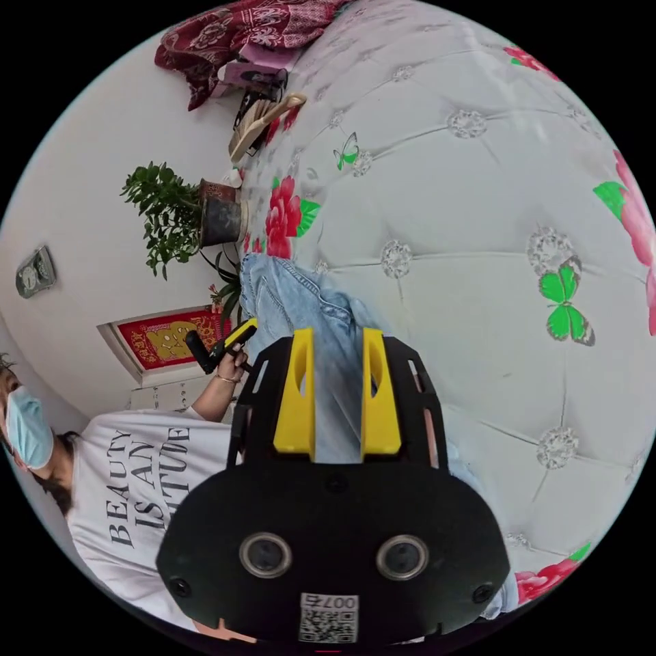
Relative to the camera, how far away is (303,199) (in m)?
0.248

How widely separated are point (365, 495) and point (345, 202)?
0.237m

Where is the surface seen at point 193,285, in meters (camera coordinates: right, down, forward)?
(-0.859, -0.323, 1.000)

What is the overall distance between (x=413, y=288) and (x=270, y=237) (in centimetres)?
36.3

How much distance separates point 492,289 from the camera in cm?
9.2

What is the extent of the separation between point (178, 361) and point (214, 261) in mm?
1149

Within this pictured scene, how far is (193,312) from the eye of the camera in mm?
1328

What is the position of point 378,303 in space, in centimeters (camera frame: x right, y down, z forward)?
(4.5, -3.2, 17.6)

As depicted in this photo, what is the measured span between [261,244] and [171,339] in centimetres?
150.9

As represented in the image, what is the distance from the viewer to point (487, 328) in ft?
0.324

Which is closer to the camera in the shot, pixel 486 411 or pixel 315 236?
pixel 486 411

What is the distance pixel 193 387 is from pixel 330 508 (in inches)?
78.88

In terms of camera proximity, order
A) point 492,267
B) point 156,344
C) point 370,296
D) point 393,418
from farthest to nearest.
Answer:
point 156,344 > point 370,296 > point 492,267 > point 393,418

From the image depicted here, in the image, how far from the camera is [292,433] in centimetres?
6.5

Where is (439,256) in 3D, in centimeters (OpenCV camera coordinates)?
(7.8, -5.7, 11.8)

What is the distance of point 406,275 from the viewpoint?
0.476 feet

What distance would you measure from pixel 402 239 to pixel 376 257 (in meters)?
0.033

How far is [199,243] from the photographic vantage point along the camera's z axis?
1.705ft

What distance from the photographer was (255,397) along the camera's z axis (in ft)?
0.252

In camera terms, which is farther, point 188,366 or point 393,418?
point 188,366

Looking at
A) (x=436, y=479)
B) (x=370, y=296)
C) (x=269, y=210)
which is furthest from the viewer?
(x=269, y=210)

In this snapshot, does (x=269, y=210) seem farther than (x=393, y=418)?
Yes

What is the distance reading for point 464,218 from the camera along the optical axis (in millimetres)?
95
